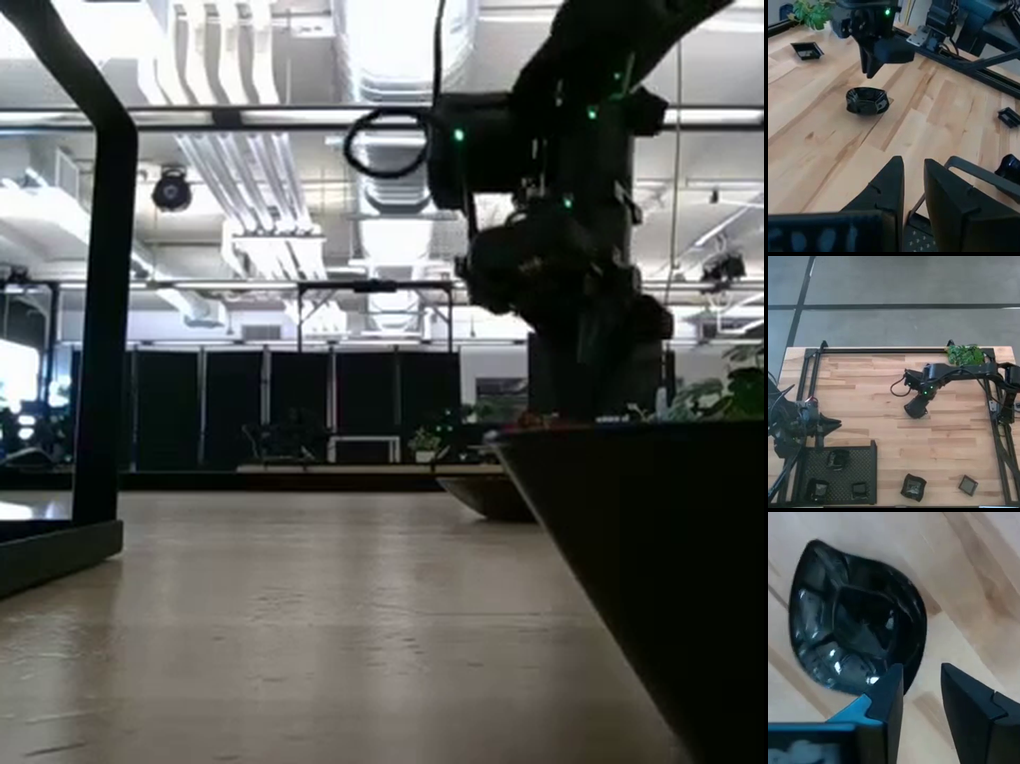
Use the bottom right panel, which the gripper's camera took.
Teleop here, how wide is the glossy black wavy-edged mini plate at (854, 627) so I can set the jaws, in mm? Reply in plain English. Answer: The real-world width of the glossy black wavy-edged mini plate at (854, 627) is close to 89 mm.
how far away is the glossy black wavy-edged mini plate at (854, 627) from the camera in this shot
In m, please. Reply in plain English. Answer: Seen from the camera, the glossy black wavy-edged mini plate at (854, 627) lies at a depth of 0.154 m.
